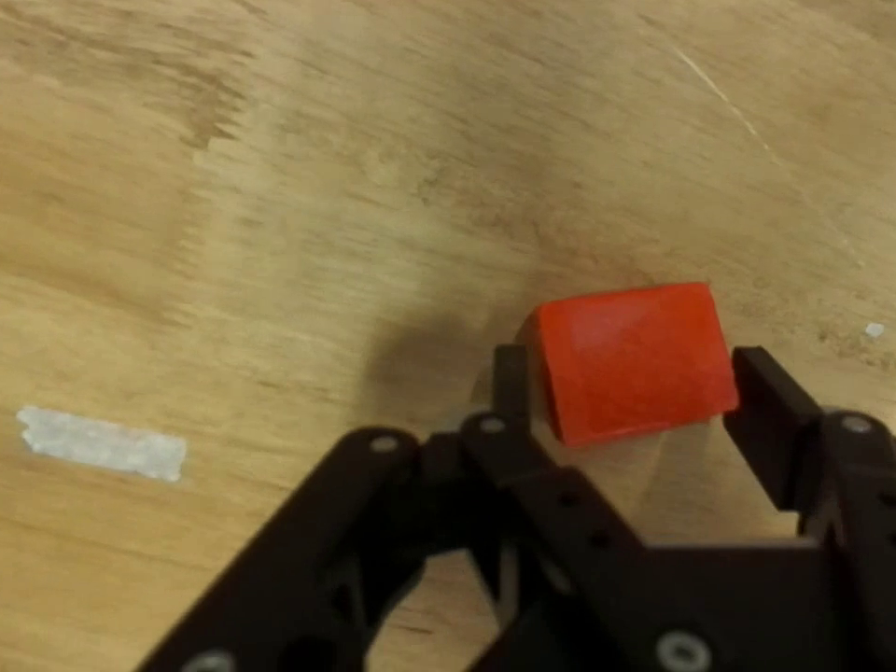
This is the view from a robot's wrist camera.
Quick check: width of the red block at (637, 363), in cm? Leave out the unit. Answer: 4.3
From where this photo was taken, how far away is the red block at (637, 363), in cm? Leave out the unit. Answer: 15.3
